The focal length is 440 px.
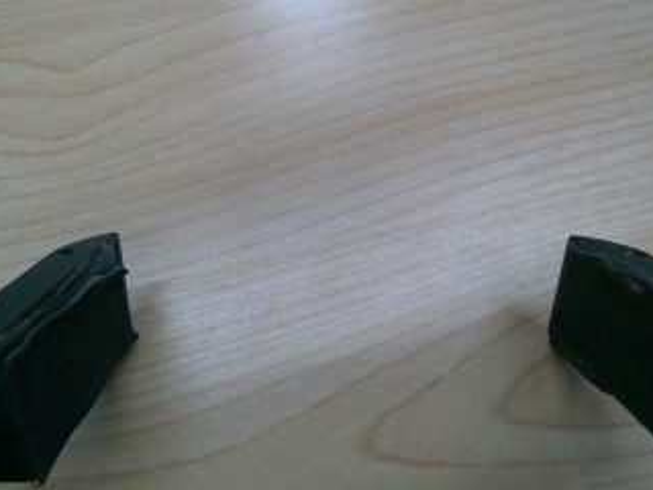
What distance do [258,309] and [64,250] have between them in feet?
0.139

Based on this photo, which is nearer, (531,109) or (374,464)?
(374,464)

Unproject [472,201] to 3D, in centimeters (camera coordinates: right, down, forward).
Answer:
(3.6, -1.1, 11.5)

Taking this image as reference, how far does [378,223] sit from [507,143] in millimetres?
43

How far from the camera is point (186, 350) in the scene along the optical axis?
9.6cm

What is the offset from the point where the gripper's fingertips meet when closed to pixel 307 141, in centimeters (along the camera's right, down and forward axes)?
(-0.7, -3.0, 0.7)

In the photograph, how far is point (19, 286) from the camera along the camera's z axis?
0.210 feet

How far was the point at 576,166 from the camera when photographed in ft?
0.395

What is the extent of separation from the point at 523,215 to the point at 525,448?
5.4 centimetres

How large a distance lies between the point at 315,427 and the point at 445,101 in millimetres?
93

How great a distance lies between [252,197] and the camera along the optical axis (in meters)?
0.112

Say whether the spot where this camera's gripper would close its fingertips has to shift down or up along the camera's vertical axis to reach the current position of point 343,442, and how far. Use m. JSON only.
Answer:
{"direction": "down", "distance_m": 0.038}

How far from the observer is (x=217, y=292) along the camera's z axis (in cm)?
10.2

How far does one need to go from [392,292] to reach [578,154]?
2.55 inches

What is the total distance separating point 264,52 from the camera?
0.430ft

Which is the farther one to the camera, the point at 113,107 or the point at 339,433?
the point at 113,107

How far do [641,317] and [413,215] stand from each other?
0.053m

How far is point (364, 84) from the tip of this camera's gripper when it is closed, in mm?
51

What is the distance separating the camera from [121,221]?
107 mm

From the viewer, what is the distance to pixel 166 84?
12.4 centimetres

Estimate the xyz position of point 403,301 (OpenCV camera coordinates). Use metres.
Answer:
(0.017, 0.013, 0.104)

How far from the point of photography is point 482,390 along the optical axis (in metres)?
0.097

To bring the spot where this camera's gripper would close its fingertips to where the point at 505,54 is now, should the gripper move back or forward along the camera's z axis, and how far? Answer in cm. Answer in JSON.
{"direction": "forward", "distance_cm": 2.3}

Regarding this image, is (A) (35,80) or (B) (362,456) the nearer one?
(B) (362,456)

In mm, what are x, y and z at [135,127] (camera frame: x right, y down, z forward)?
(-53, -32, 118)
